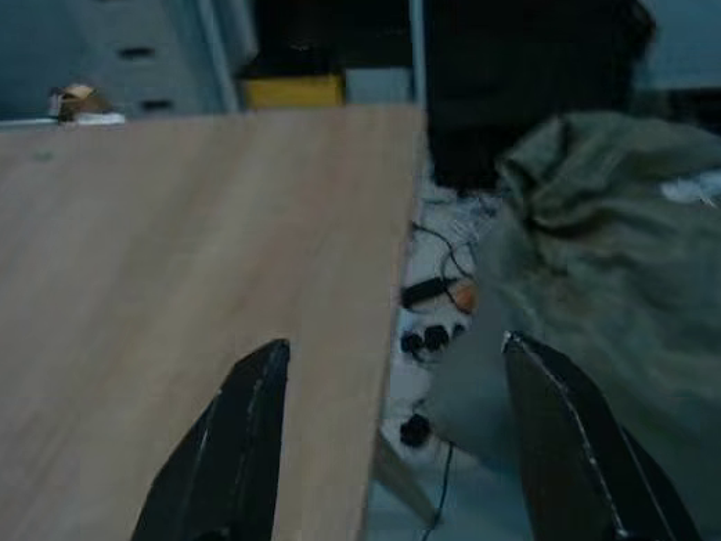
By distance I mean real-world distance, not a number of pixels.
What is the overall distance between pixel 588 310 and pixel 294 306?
17.85 inches

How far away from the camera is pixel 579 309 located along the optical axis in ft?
2.17

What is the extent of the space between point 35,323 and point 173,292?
0.292 feet

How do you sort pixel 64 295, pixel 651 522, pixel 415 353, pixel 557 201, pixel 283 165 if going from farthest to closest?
pixel 415 353
pixel 557 201
pixel 283 165
pixel 64 295
pixel 651 522

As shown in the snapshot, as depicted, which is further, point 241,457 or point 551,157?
point 551,157

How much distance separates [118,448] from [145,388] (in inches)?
1.40

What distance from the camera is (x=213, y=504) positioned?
68 millimetres

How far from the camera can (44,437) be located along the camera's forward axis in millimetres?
277

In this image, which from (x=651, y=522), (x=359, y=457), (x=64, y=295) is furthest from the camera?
(x=64, y=295)

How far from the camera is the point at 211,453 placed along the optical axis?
0.07m

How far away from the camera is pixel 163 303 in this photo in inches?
13.26

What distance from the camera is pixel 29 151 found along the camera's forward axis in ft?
1.70

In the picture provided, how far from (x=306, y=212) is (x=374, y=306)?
0.10 meters

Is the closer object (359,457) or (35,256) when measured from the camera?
(359,457)

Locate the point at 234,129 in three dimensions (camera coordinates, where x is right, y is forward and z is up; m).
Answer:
(-0.107, 0.478, 0.119)

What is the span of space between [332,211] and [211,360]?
13.1 cm

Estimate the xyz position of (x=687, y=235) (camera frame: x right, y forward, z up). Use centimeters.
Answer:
(36.7, 63.5, 3.8)

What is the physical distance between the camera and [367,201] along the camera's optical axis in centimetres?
37.4

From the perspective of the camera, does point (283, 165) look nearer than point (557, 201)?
Yes

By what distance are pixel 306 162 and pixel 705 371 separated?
19.61 inches

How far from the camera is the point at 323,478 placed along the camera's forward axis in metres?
0.24

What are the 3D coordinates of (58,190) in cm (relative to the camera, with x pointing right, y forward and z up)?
(-24.7, 45.5, 6.5)

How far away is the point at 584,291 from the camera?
66.8 centimetres
